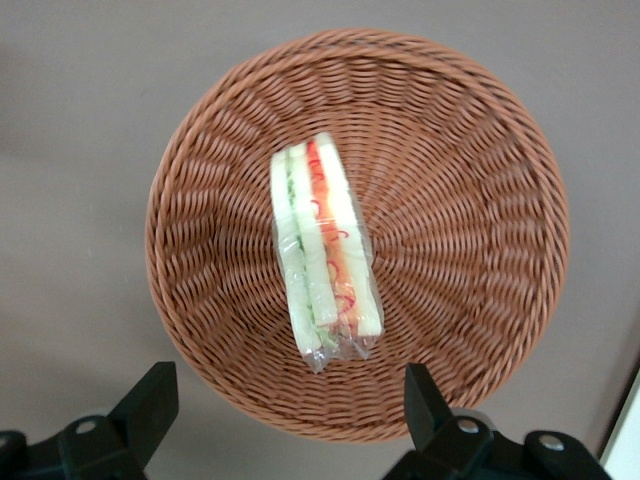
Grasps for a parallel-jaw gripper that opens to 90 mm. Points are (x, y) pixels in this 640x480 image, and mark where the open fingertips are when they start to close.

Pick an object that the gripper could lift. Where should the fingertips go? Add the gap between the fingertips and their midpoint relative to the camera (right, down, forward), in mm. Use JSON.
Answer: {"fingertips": [[261, 305], [407, 265]], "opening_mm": 88, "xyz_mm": [6, 23, 223]}

